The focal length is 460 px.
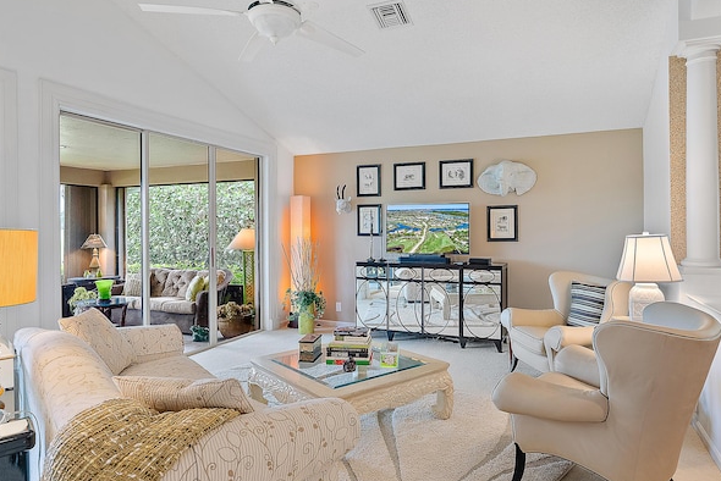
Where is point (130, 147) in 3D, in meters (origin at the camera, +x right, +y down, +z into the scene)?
(-2.07, -0.84, 4.18)

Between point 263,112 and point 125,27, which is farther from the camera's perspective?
point 263,112

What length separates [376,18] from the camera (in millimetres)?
3570

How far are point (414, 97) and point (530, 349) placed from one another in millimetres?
2632

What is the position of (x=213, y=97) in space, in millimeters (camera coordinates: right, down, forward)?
(-1531, -1494, 4832)

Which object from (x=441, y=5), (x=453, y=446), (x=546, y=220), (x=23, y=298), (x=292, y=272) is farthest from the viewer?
(x=292, y=272)

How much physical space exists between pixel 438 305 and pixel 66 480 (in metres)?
4.11

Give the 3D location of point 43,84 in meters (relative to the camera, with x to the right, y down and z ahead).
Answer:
(-2.26, -1.11, 3.33)

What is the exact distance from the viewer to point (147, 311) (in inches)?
170

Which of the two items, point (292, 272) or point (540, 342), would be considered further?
point (292, 272)

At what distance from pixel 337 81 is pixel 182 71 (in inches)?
58.7

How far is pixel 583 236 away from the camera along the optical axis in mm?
4803

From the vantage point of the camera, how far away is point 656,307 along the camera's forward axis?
2.24m

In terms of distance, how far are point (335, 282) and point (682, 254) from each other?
3.85 meters

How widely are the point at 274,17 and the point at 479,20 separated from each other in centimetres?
179

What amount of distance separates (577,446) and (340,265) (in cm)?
426

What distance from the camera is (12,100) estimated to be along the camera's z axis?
10.4 feet

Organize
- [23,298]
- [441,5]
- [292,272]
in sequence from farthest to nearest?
[292,272] > [441,5] > [23,298]

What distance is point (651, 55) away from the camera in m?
3.65

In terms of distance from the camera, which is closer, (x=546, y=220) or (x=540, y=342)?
(x=540, y=342)

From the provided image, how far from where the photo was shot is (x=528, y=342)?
3.52 m

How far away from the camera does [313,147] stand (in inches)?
233

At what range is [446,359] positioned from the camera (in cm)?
439
